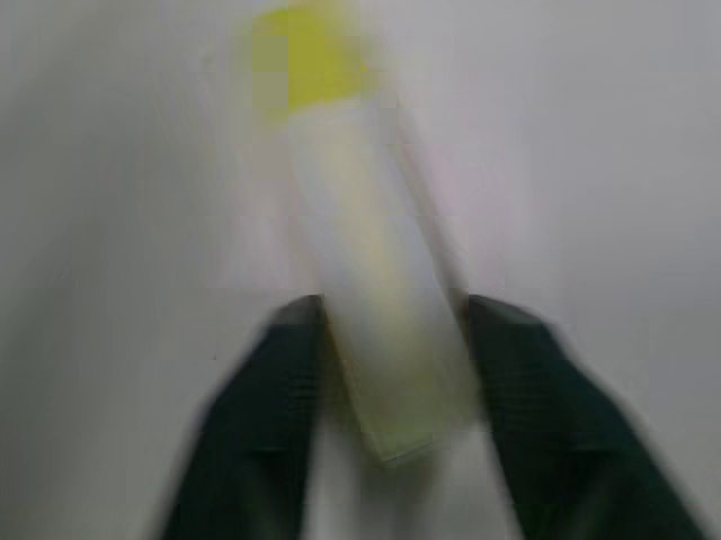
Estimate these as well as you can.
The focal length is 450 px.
camera depth of the point at [613, 414] (centimeters) ... 6.5
the point at [619, 414] distance from viewpoint (centimeters) ... 6.5
depth reading for the point at [563, 376] (centimeters) ... 6.8
the point at [367, 178] observed depth (centimeters) ... 9.2
the point at [613, 414] to the point at [563, 376] dist (centimeters) ... 0.8
